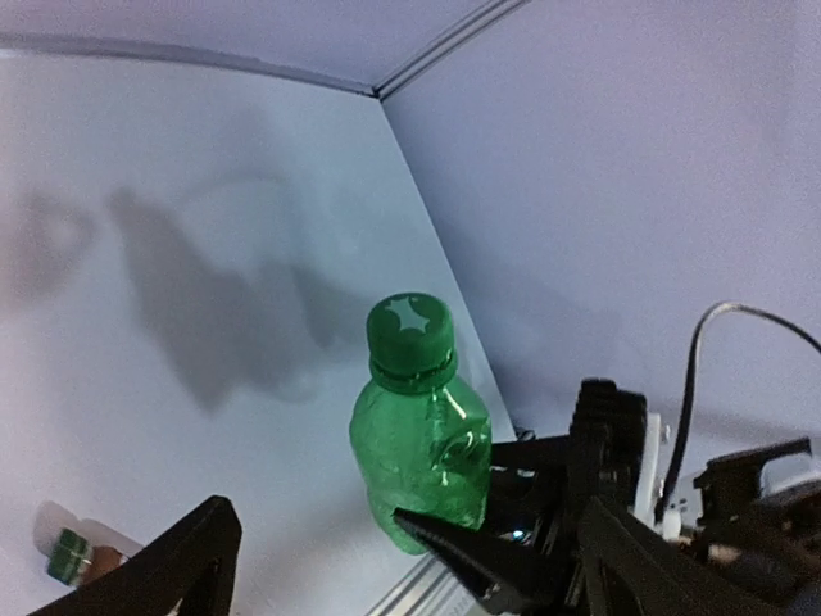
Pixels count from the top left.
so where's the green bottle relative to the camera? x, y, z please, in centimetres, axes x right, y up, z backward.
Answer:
(0.5, -4.5, -15.8)
